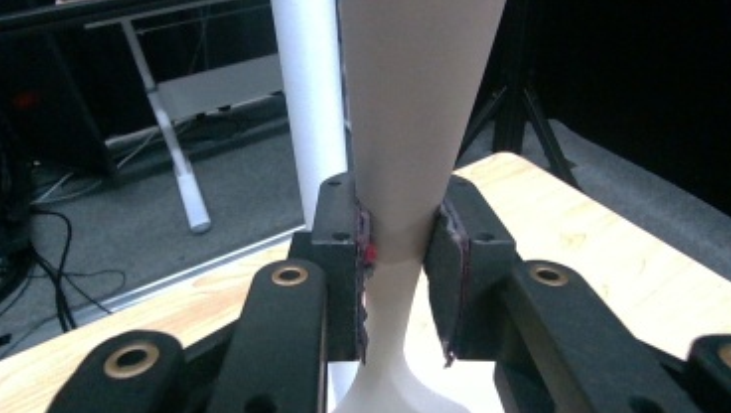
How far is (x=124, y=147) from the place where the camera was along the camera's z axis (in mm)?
1854

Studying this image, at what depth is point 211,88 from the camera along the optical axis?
1.564 meters

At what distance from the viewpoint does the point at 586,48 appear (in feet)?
4.989

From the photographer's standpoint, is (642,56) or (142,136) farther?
(142,136)

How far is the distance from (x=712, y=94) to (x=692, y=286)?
1.101 m

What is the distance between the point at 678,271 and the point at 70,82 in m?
1.576

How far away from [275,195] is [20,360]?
1.171 m

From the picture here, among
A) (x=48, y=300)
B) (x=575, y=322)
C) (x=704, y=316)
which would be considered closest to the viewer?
(x=575, y=322)

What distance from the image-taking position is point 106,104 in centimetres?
176.2

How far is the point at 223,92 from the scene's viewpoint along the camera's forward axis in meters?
1.595

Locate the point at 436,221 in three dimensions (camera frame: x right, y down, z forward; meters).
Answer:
(0.015, 0.003, 0.090)

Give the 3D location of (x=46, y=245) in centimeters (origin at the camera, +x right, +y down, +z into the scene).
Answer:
(-108.6, 13.2, 143.3)

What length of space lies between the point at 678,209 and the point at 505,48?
78.9 centimetres

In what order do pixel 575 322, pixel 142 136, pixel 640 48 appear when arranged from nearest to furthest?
pixel 575 322, pixel 640 48, pixel 142 136

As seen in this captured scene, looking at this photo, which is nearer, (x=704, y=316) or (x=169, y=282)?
(x=704, y=316)

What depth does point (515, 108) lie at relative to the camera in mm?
1597

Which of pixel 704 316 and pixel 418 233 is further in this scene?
pixel 704 316

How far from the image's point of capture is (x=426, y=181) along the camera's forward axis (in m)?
0.078

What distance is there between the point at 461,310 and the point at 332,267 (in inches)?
1.00

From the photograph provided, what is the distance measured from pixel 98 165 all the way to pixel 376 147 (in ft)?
5.883

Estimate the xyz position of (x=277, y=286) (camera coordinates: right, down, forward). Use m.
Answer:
(-0.014, 0.013, 0.070)

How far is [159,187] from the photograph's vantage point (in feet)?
5.418

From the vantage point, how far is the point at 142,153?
1852mm
